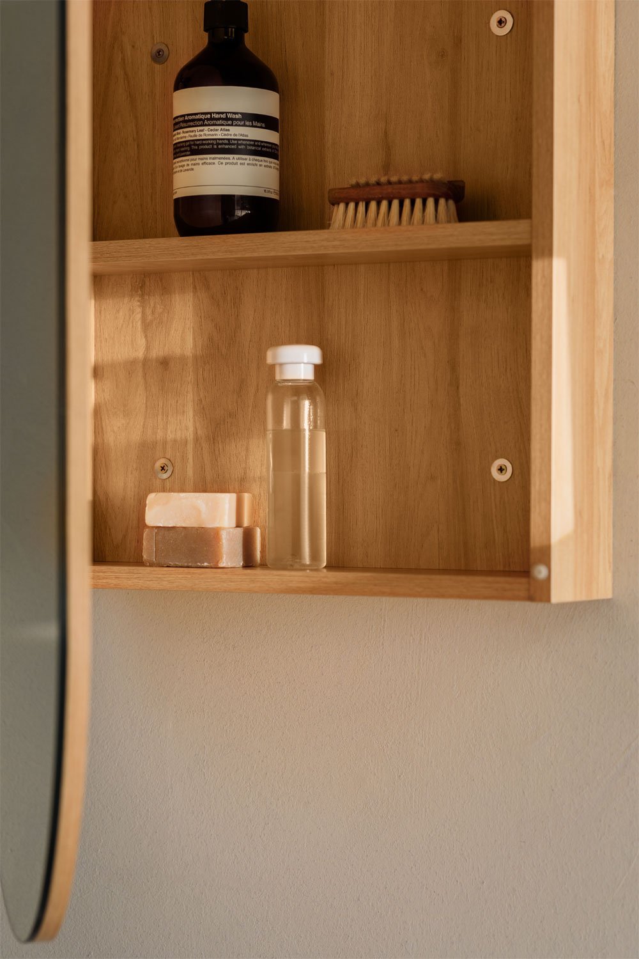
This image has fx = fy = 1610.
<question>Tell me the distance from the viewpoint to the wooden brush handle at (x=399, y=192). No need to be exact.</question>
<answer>~111cm</answer>
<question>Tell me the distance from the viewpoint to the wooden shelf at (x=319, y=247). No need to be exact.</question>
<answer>~109cm</answer>
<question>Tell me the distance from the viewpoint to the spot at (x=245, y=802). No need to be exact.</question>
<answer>~124cm</answer>
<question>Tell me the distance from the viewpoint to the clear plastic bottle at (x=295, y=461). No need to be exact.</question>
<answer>~117cm</answer>
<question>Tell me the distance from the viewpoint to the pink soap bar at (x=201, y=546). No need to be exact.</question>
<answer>~113cm</answer>
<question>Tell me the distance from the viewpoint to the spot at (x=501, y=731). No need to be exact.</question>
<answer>~118cm</answer>
